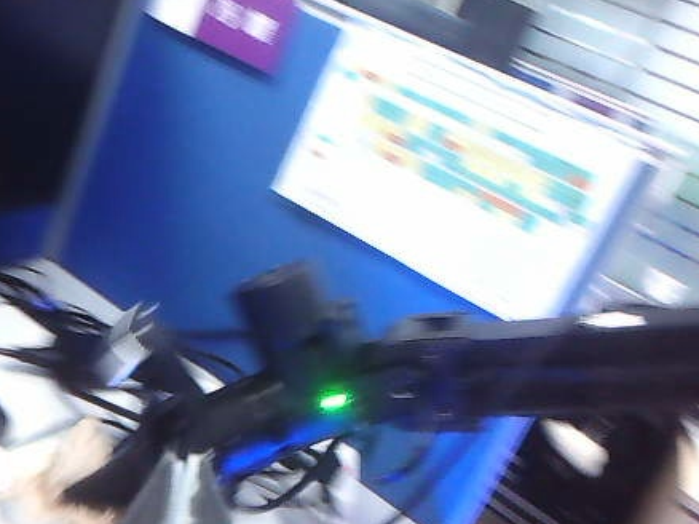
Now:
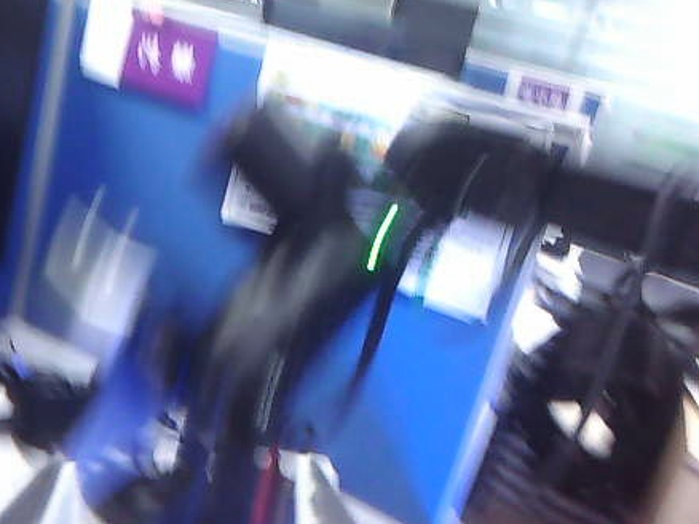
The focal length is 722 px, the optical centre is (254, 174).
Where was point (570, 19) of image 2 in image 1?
[625, 37]
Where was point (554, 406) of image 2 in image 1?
[549, 424]
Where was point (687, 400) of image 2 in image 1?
[681, 438]
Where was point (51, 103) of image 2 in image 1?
[118, 45]
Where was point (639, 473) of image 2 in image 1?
[624, 502]
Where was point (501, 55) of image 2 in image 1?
[549, 67]
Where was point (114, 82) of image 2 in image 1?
[190, 30]
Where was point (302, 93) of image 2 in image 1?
[385, 71]
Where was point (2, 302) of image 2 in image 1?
[38, 240]
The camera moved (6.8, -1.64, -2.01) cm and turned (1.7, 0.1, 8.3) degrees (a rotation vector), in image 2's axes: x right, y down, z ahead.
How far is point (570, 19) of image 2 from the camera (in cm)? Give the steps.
Match in image 1: (625, 37)
Lens distortion: small
With the camera's turn undone = (625, 37) rotated by (-1.7, -0.1, -8.3) degrees = (599, 8)
Parallax in x = 599 − 570 = 29 px
Pixels from centre = 599 − 254 = 345 px
Depth = (focal length × move right − pixels from centre × move ahead) ÷ parallax = (722 × 6.8 − 345 × (-2.01)) ÷ 29 = (4909.6 − (-693.45)) ÷ 29 = 5603.05 ÷ 29 = 193.2 cm
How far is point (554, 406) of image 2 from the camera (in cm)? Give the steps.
Match in image 1: (549, 424)
Lens distortion: small
With the camera's turn undone = (549, 424) rotated by (-1.7, -0.1, -8.3) degrees = (585, 402)
Parallax in x = 585 − 554 = 31 px
Pixels from centre = 585 − 254 = 331 px
Depth = (focal length × move right − pixels from centre × move ahead) ÷ parallax = (722 × 6.8 − 331 × (-2.01)) ÷ 31 = (4909.6 − (-665.31)) ÷ 31 = 5574.91 ÷ 31 = 179.8 cm
